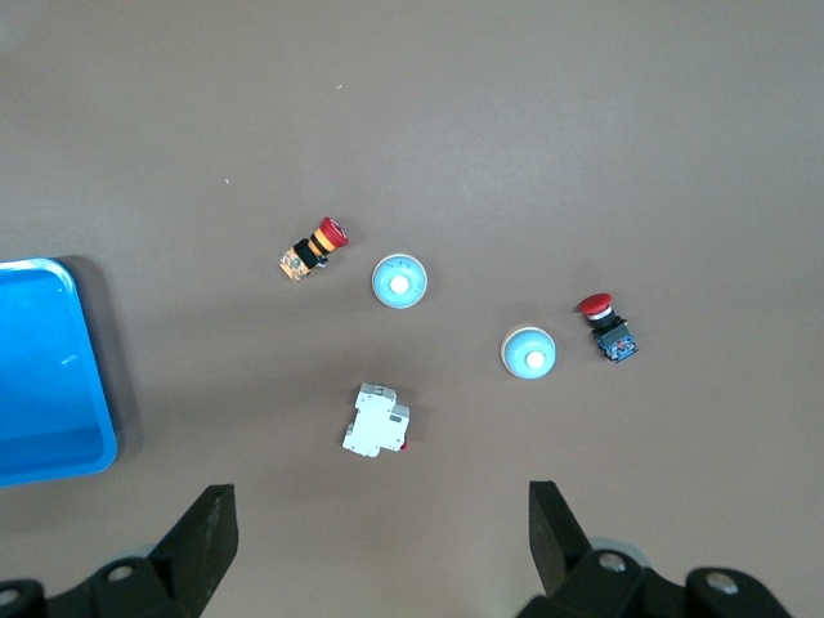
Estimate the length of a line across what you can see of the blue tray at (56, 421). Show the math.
Physical size ≈ 25.9 cm
Edge pixels: (58, 263), (58, 477)
Size in pixels = 477 − 263 = 214 px
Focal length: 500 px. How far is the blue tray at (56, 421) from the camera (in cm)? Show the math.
Distance from the camera = focal length × physical size / size in pixels = 500 × 25.9 / 214 = 60.5 cm
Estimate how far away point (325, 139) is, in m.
0.562
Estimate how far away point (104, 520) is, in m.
0.642
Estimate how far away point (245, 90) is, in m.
0.552
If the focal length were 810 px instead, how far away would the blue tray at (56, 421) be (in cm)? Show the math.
Distance from the camera = focal length × physical size / size in pixels = 810 × 25.9 / 214 = 98.0 cm
